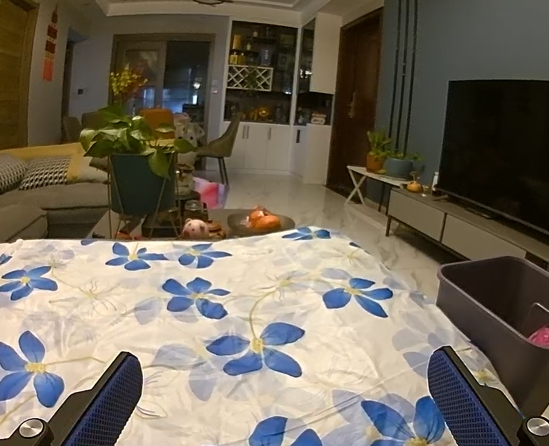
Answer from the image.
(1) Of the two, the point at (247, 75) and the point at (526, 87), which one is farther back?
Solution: point at (247, 75)
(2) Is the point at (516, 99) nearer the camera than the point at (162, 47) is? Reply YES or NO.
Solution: YES
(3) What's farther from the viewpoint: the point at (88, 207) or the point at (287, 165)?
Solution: point at (287, 165)
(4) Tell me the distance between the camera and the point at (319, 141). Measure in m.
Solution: 4.82
